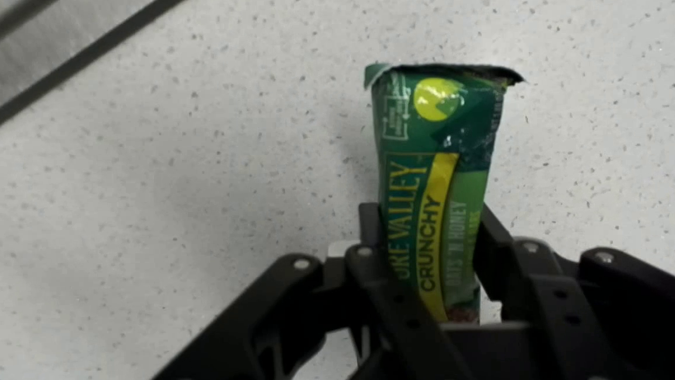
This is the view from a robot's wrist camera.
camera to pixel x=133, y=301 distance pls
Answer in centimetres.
25.0 cm.
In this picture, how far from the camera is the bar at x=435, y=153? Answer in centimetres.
13.2 cm.
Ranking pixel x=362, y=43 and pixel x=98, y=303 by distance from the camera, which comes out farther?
Pixel x=98, y=303.
